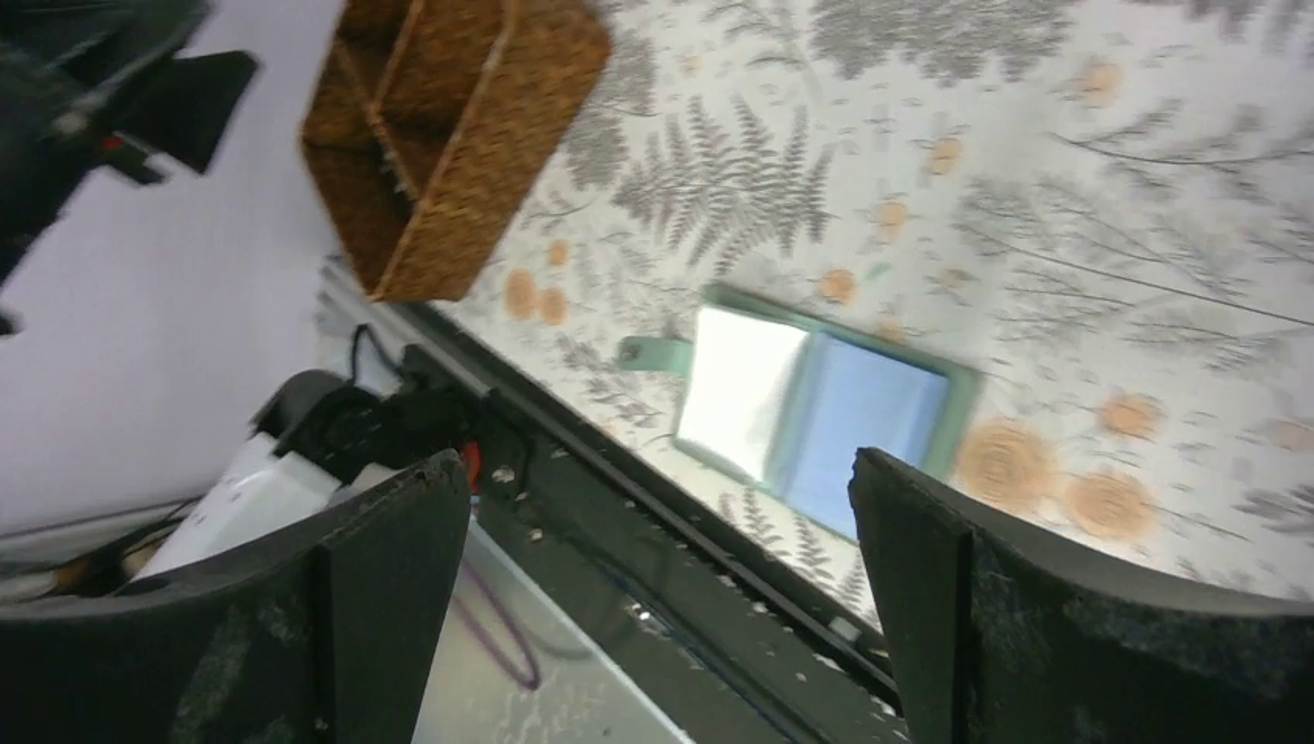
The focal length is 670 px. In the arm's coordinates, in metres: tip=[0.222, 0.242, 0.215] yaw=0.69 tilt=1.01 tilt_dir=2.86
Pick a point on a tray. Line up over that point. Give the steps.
Tray: at (482, 186)
Spot straight below the gripper: (973, 384)
Error right in the picture ≈ -0.313 m
Error up in the picture ≈ 0.121 m
Picture right, in the arm's axes = (cos(yaw), sin(yaw)) = (cos(0.69), sin(0.69)) = (0.771, 0.637)
Picture up, in the arm's axes = (-sin(yaw), cos(yaw)) = (-0.637, 0.771)
Move = error right * picture right + error up * picture up = -0.313 * (0.771, 0.637) + 0.121 * (-0.637, 0.771) = (-0.318, -0.106) m
Goal = tip + move = (0.222, 0.242) + (-0.318, -0.106) = (-0.096, 0.136) m
Distance to move = sqrt((-0.318)^2 + (-0.106)^2) = 0.335 m
Already lined up (within 0.02 m)? 0.335 >= 0.02, so no
